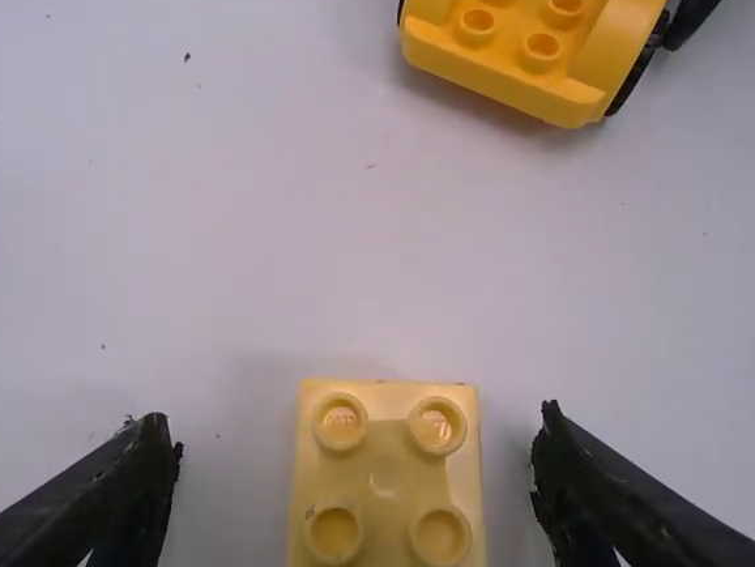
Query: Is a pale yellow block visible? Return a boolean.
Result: True
